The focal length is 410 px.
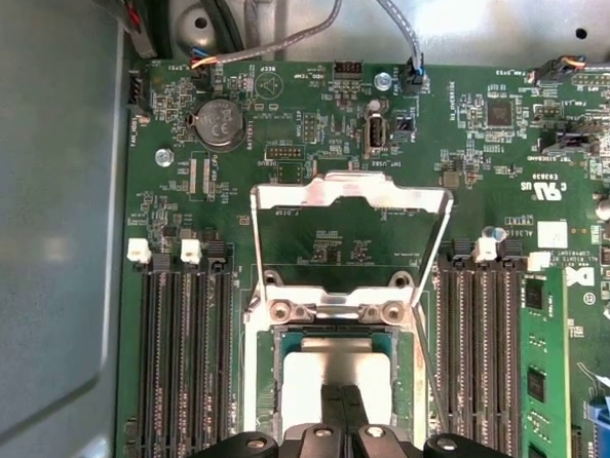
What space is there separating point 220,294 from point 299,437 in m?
0.077

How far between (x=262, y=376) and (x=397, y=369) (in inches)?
2.23

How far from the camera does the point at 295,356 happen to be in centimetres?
16.2

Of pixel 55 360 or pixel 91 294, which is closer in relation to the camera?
pixel 55 360

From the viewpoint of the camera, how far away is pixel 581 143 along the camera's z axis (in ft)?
0.544

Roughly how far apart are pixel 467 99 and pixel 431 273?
79 millimetres

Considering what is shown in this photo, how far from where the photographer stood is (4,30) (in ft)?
0.357

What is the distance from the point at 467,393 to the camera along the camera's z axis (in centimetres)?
16.7

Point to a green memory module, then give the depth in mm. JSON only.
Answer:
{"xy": [544, 375], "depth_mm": 149}

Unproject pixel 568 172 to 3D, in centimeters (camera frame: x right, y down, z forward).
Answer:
(11.7, -2.5, 17.6)

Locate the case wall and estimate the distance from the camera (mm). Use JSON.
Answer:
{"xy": [55, 234], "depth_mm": 132}

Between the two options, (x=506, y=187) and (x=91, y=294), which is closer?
(x=91, y=294)

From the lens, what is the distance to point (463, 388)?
0.167 metres

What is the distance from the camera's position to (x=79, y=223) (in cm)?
14.6

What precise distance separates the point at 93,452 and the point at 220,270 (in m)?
0.085

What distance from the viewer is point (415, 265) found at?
0.569 ft

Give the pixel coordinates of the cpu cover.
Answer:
(343,191)

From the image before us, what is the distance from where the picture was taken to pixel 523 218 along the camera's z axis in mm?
175

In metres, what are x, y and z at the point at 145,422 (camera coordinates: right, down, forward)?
(-0.066, 0.080, 0.167)

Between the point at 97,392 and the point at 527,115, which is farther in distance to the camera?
the point at 527,115
